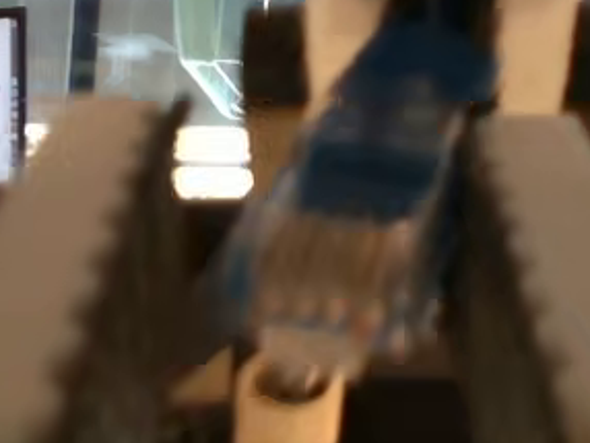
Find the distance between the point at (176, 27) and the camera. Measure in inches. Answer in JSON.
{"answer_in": 109.4}
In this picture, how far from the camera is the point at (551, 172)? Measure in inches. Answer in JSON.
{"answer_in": 4.1}
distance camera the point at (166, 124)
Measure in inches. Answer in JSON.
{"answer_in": 4.3}
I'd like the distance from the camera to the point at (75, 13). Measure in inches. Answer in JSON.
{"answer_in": 107.3}
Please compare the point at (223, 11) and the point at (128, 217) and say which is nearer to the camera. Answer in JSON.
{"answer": "point at (128, 217)"}
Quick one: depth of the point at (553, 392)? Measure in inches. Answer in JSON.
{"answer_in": 3.0}
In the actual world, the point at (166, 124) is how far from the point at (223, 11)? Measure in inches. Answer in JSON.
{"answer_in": 106.6}
